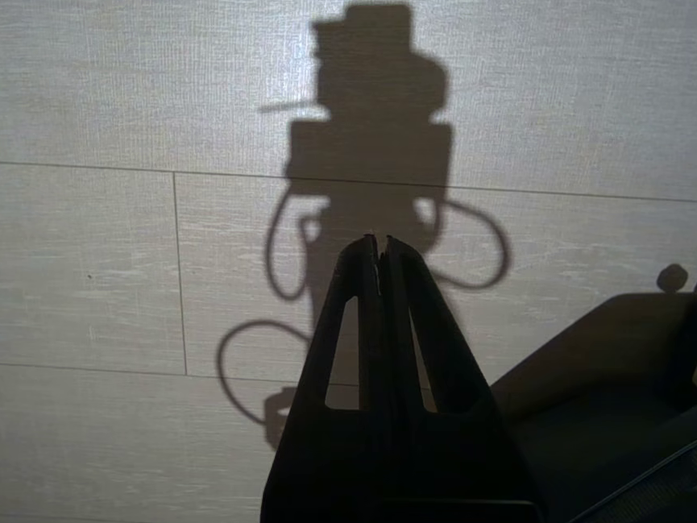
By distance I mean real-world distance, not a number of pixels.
A straight line from point [174, 446] to point [466, 46] would be 18.2 in long.
Between point [528, 178] and point [174, 446], the one that comes first in depth is point [528, 178].
Looking through the camera, point [454, 98] is about 16.2 in away.
Point [691, 451] sits 11.6 in from the camera.
